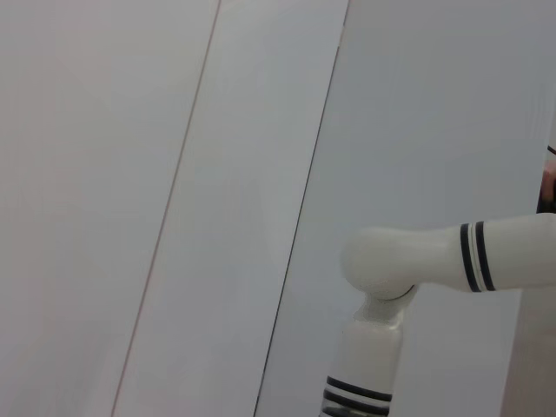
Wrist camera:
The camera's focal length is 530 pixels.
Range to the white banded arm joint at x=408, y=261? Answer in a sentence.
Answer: The camera depth at the white banded arm joint at x=408, y=261 is 19.7 inches.
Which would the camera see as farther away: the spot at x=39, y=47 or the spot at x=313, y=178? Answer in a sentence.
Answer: Of the spot at x=39, y=47 and the spot at x=313, y=178, the more remote from the camera is the spot at x=313, y=178.
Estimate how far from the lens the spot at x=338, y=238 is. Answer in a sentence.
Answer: The spot at x=338, y=238 lies at roughly 36.3 inches from the camera.
